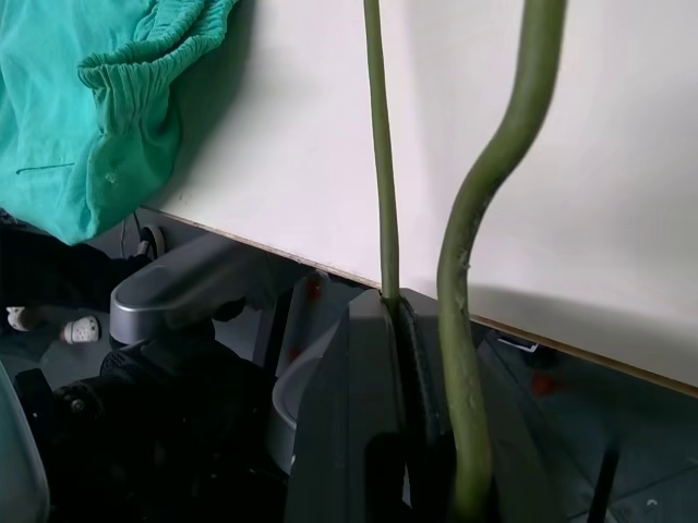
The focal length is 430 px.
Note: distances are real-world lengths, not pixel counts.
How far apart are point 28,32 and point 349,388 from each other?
292 mm

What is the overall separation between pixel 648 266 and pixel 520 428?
0.191ft

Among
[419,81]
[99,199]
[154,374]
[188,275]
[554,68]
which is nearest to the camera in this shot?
[554,68]

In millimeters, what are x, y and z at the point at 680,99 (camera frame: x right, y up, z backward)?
(71, 34, -89)

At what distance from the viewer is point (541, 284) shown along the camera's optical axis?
0.106m

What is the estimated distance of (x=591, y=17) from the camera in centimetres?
9.9

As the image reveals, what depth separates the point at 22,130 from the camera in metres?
0.245

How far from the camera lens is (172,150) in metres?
0.184

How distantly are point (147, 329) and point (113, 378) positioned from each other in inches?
3.95

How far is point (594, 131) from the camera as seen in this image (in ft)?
0.322

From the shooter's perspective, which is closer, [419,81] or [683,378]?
[683,378]

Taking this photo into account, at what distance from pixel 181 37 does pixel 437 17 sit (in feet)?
0.327

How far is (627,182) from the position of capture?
9.4 cm

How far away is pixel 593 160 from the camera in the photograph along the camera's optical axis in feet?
0.322

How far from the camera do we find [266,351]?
34.88 inches

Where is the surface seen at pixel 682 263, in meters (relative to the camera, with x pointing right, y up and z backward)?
(0.071, -0.001, -0.089)

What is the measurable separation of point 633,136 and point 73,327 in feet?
5.025

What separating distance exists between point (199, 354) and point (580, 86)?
29.8cm

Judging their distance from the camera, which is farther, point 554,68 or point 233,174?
point 233,174

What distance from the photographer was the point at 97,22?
0.197m

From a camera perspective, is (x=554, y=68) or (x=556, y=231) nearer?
(x=554, y=68)

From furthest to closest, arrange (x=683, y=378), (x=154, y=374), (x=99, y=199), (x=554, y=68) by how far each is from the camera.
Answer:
(x=154, y=374), (x=99, y=199), (x=683, y=378), (x=554, y=68)

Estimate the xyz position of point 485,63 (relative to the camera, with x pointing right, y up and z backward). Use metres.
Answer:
(0.037, 0.052, -0.112)
